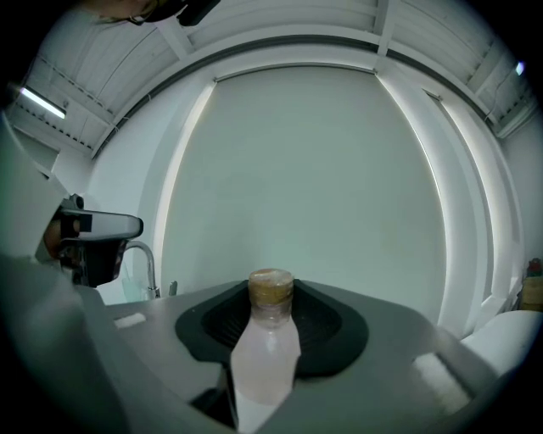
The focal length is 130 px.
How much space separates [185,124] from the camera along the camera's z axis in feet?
2.21

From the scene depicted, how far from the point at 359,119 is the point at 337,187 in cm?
49.6

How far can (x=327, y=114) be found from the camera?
584mm

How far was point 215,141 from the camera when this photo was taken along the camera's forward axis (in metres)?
0.65

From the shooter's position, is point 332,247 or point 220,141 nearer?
point 332,247

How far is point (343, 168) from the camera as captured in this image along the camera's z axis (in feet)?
1.67

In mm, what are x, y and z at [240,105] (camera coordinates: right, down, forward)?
(-217, -755, 699)

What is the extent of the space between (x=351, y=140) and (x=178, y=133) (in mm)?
1023

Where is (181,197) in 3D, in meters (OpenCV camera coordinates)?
(-0.492, -0.106, 0.604)

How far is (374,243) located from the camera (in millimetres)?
429

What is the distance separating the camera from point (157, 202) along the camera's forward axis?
1.802 feet

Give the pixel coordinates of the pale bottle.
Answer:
(267, 348)

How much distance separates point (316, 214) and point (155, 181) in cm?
81.1

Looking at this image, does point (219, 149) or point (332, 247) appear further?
point (219, 149)

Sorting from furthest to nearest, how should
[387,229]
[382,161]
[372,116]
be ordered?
[372,116]
[382,161]
[387,229]

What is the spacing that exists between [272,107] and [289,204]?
0.64 metres

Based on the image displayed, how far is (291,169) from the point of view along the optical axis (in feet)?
1.77

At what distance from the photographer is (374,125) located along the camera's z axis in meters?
0.53
